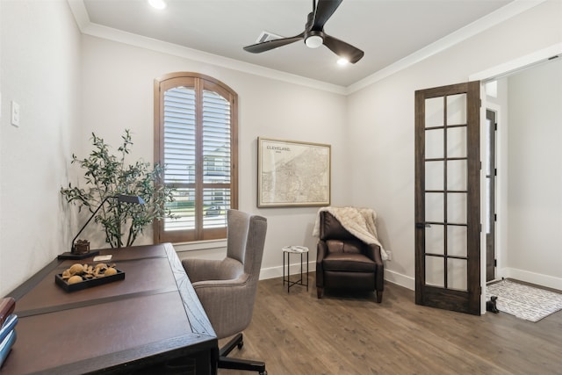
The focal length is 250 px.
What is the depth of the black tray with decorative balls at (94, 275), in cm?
137.6
